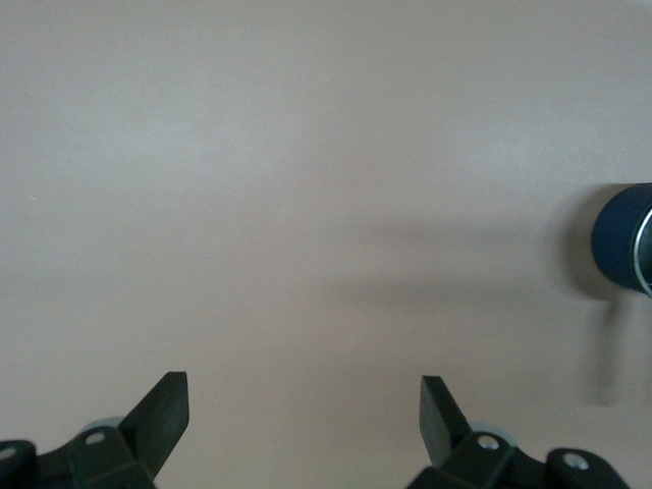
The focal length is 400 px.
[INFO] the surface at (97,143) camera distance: 21.4 in
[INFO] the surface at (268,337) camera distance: 23.5 in
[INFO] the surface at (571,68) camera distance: 21.6 in
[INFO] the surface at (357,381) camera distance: 24.1 in
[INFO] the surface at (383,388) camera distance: 24.2 in
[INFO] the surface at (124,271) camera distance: 22.6 in
